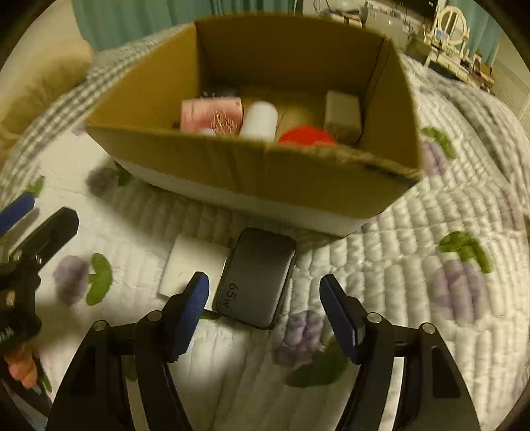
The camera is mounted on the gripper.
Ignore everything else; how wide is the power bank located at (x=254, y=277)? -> 4.3 cm
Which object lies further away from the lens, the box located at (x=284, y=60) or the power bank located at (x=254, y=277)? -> the box
